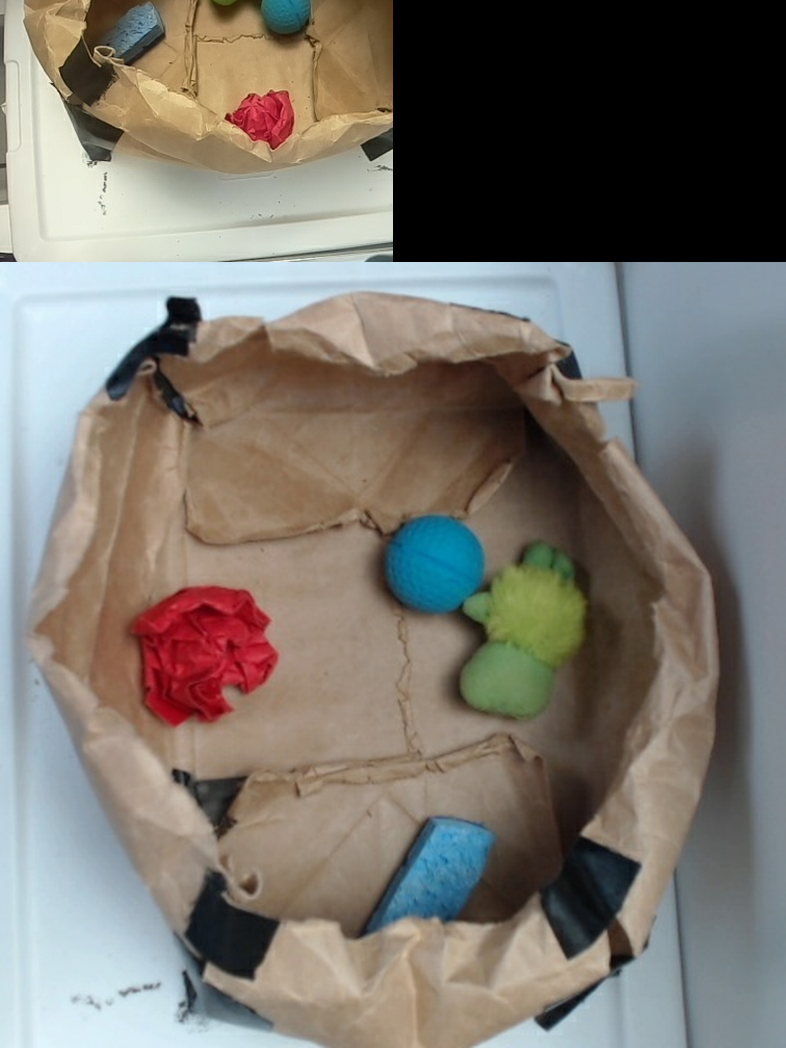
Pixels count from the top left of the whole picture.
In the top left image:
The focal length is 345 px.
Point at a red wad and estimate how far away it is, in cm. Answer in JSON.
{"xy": [263, 117], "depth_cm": 25.2}
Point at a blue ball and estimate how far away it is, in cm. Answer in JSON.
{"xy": [287, 8], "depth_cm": 26.6}
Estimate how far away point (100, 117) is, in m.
0.193
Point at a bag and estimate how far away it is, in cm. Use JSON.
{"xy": [157, 121], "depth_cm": 17.5}
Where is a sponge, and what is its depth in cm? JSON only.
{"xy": [133, 30], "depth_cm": 28.3}
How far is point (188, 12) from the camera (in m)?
0.302
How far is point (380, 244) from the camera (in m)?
0.287
